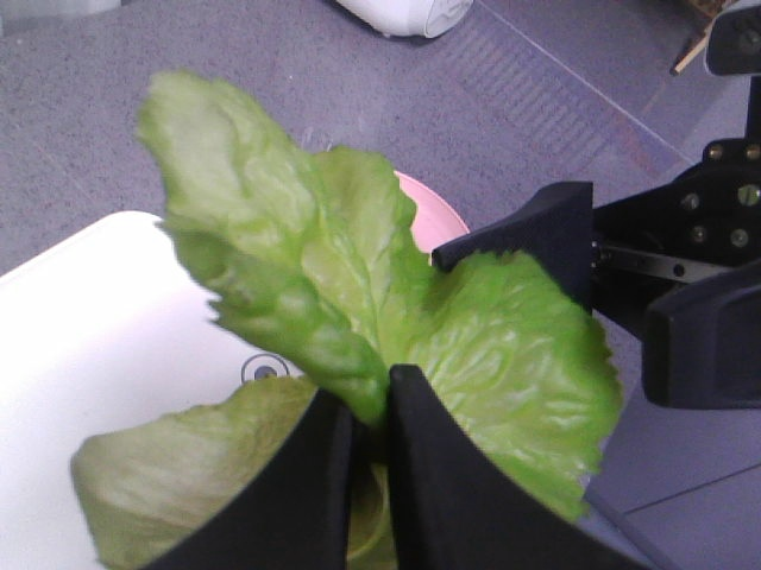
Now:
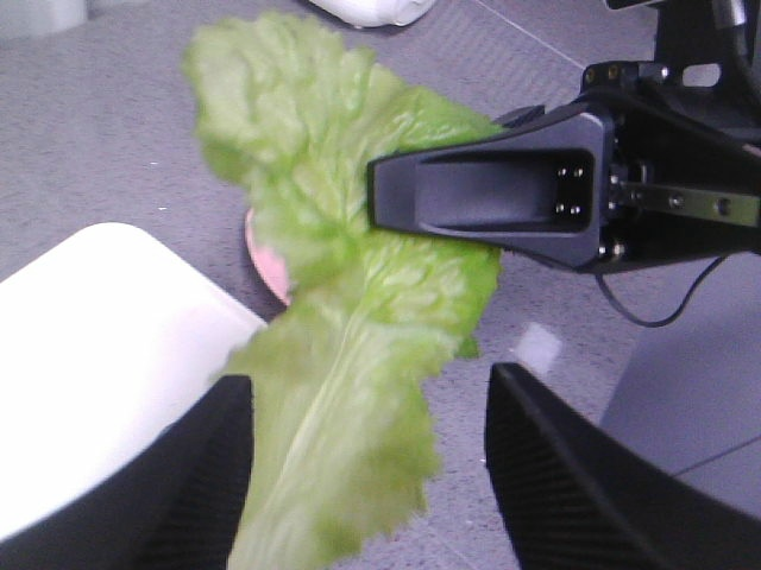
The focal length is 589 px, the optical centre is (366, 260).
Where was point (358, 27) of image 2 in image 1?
[387, 36]
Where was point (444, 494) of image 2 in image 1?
hidden
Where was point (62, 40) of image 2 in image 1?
[94, 22]
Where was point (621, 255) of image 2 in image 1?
moved
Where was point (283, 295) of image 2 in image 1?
hidden
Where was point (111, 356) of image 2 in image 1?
[128, 348]
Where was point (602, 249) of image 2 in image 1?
moved
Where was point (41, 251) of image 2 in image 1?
[63, 234]
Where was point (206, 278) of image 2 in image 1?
hidden
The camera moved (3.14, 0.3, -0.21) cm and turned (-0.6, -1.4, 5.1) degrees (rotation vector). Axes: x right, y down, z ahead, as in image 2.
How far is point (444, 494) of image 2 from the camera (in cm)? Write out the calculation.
Same point in image 1: hidden, so can't triangulate
Estimated depth ~ 43.5 cm
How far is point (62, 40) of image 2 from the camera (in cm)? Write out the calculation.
Same point in image 1: (94, 22)
Lens distortion: small
With the camera's turn undone = (94, 22) rotated by (0.6, 1.4, -5.1) degrees = (90, 42)
Disparity in x = 90 - 62 = 28 px
Pixels from centre = 90 - 366 = -276 px
Depth = (focal length * move right - pixels from centre * move ahead) / disparity = (589 * 3.14 - (-276) * (-0.21)) / 28 = (1849.46 - 57.96) / 28 = 1791.5 / 28 = 64.0 cm
